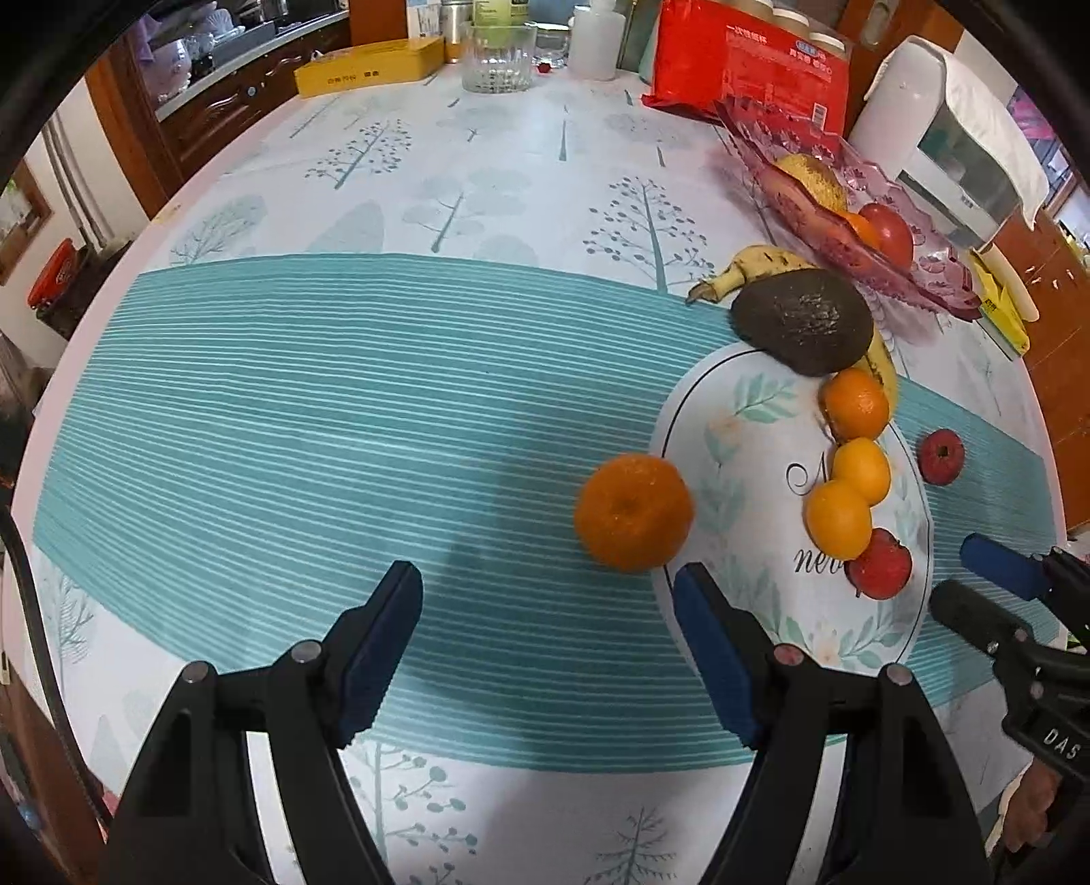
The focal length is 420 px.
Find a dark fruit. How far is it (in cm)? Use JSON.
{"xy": [879, 572], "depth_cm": 13.7}
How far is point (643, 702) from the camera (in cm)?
13.7
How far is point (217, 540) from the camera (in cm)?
14.1
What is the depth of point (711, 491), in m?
0.170
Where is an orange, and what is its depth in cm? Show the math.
Location: (633, 508)
Opposite edges: (615, 568), (653, 456)
Size in pixels = √((653 - 615)² + (568 - 456)²) = 118 px
True size ≈ 3.9 cm
Distance from the camera = focal length · true size / size in pixels = 420 · 3.9 / 118 = 13.9 cm
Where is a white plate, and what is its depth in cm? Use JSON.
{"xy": [743, 428], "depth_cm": 18.4}
